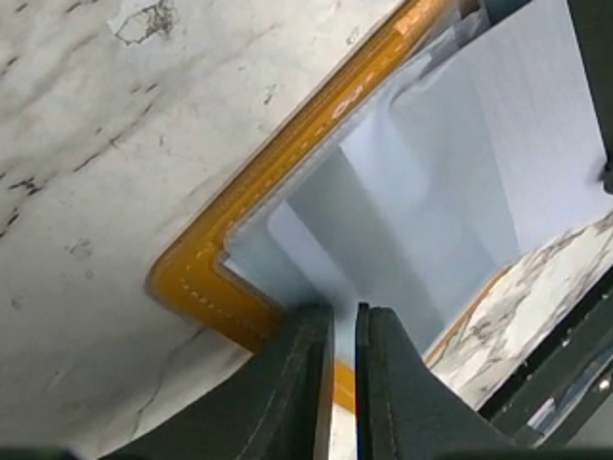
Say how far the surface at x=581, y=233 is from the surface at x=560, y=363.
Options: 6.8 centimeters | 9.6 centimeters
9.6 centimeters
Which one is farther, camera-wise: the surface at x=176, y=132 or the surface at x=266, y=275?
Options: the surface at x=266, y=275 | the surface at x=176, y=132
the surface at x=266, y=275
Camera-to-surface at x=581, y=233 range?
Options: 23.9 centimeters | 11.6 centimeters
23.9 centimeters
Find the depth of the surface at x=115, y=54.
Options: 5.1 centimeters | 9.6 centimeters
9.6 centimeters
Tell me the distance between the surface at x=176, y=132 and the surface at x=126, y=88. In cm, please.
1.1 centimeters
How far apart, point to point, are the surface at x=115, y=54 and the surface at x=125, y=125, in cm?
1.0 centimeters
